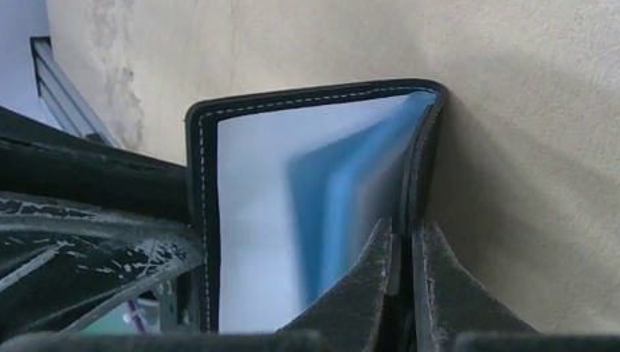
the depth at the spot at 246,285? About 17.4 cm
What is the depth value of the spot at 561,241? About 16.2 cm
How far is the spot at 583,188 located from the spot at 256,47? About 18.1 cm
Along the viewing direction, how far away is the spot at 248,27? About 29.0 cm
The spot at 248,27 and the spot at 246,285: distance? About 15.5 cm
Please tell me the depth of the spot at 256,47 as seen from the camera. About 28.8 cm
